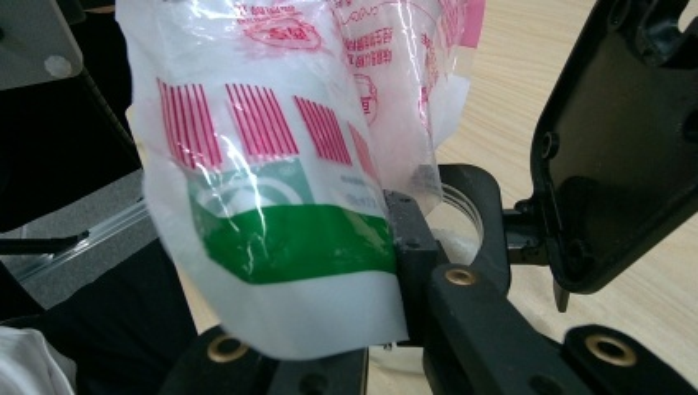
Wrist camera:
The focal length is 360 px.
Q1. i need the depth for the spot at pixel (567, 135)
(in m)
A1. Looks like 0.125 metres.

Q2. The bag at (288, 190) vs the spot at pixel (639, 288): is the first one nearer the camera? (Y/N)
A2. Y

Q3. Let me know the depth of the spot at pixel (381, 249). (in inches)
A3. The camera is 2.9 inches from the spot at pixel (381, 249).

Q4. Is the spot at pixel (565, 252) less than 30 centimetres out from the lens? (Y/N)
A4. Y

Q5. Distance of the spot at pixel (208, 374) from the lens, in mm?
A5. Around 54 millimetres.

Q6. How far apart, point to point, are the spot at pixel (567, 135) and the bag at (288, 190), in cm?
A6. 10.8 centimetres or so.

